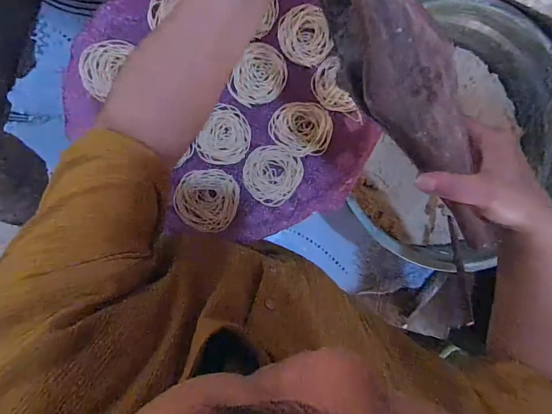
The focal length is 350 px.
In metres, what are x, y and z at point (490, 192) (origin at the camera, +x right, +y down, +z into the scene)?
(0.173, -0.012, 0.279)

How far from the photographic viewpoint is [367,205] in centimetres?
56.7

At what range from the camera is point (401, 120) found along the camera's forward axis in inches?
10.12

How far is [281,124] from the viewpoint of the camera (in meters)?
0.436

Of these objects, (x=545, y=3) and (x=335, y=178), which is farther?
(x=545, y=3)

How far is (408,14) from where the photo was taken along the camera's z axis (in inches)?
8.91

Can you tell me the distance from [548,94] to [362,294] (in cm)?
46.4

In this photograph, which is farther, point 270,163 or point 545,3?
point 545,3

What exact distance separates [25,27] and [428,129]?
65.4 centimetres

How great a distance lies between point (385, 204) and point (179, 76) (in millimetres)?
415

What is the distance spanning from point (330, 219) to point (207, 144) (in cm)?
31.0

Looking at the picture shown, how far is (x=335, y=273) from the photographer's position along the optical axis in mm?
662

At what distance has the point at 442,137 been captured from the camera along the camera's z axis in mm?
261

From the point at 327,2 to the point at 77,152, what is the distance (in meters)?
0.227

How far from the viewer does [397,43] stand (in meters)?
0.230

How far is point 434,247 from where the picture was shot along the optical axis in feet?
1.934

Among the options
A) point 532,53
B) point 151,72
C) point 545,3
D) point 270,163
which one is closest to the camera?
point 151,72

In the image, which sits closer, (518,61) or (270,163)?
(270,163)

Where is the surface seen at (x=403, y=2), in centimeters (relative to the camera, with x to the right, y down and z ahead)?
(8.2, -13.2, 22.3)

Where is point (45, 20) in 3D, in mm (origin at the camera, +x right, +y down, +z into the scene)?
(-392, -318, 587)

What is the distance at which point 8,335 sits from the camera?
0.602 feet

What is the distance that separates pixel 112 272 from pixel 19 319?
0.195ft

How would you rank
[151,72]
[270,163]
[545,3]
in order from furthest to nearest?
[545,3] → [270,163] → [151,72]
